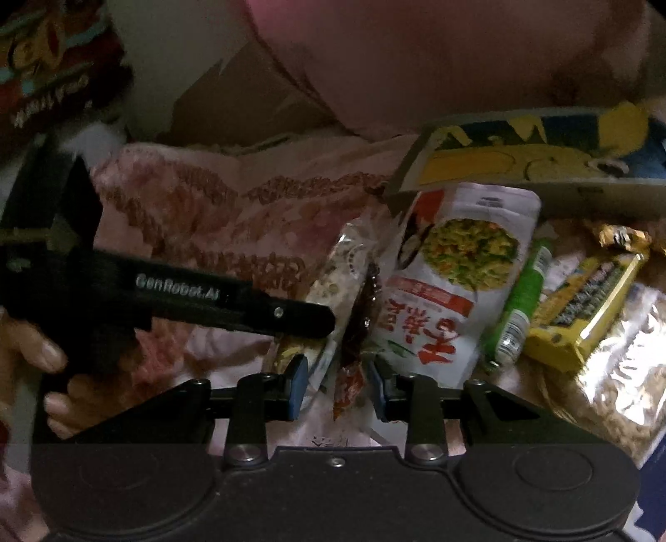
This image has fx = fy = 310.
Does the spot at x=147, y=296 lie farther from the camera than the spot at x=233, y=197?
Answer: no
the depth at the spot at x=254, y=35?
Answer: 499 mm
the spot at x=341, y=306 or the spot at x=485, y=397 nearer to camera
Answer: the spot at x=485, y=397
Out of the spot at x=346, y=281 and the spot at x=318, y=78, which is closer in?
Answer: the spot at x=346, y=281
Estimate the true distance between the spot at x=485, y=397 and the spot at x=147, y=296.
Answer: 117 mm
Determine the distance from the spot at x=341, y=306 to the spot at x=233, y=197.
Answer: 461 mm
